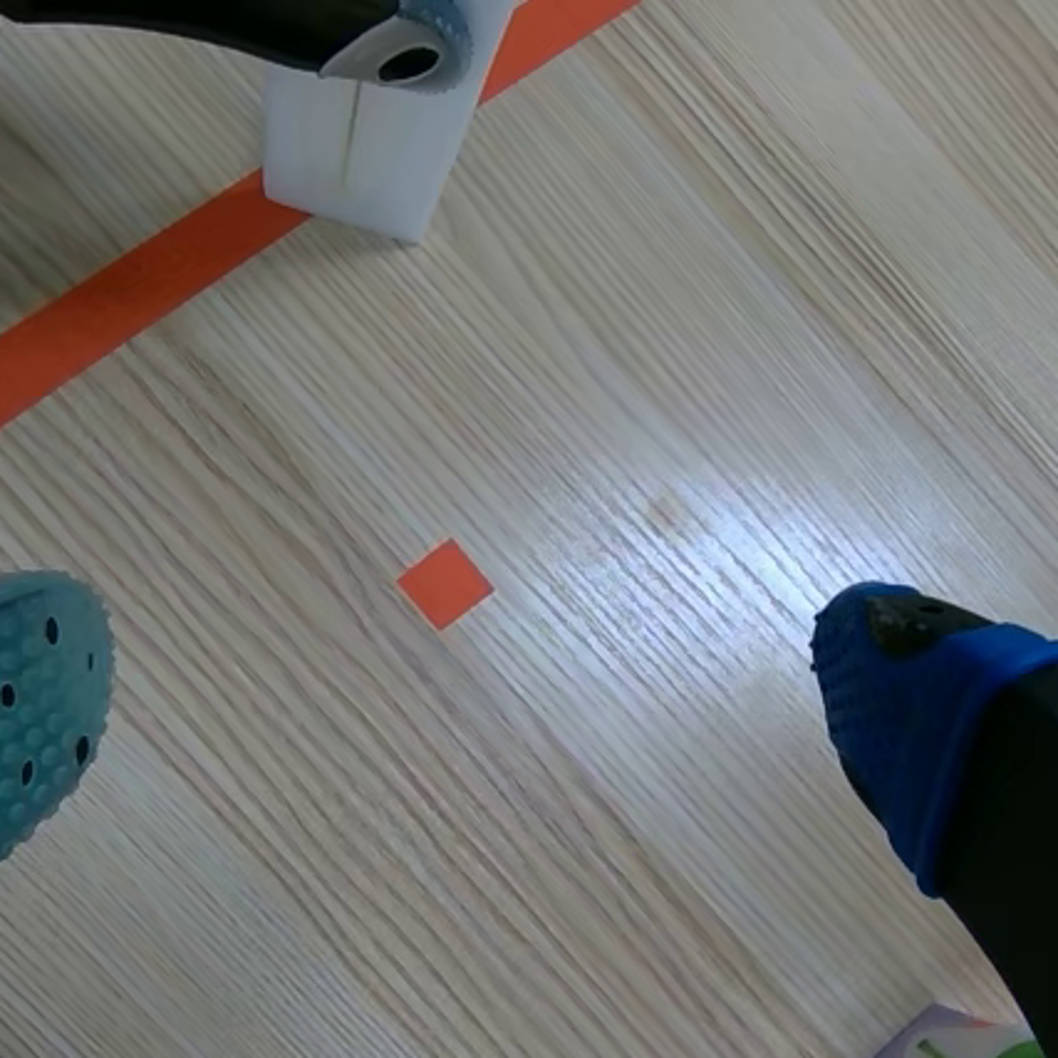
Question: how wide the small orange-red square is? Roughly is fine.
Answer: 2 centimetres

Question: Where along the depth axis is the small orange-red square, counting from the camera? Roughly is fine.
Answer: 27 centimetres

